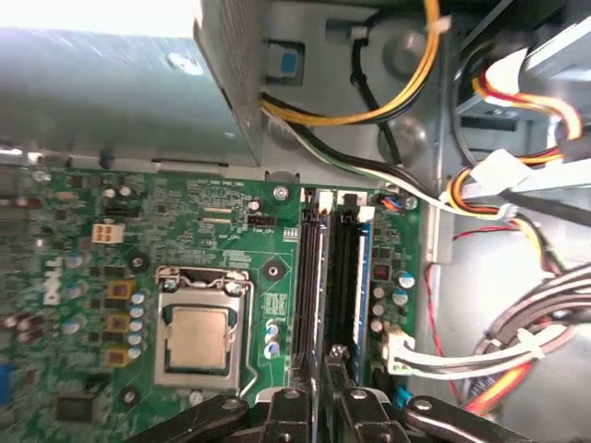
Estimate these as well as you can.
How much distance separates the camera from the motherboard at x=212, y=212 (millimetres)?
Maybe 204 mm.
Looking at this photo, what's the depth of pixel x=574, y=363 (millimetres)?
Approximately 230 mm.
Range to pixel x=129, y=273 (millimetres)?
Estimated at 203 mm.
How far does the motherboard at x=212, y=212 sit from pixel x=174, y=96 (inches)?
They're about 4.4 in apart.
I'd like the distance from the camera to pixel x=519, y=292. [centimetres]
Looks like 22.3 cm.
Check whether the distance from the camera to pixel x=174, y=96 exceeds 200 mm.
no
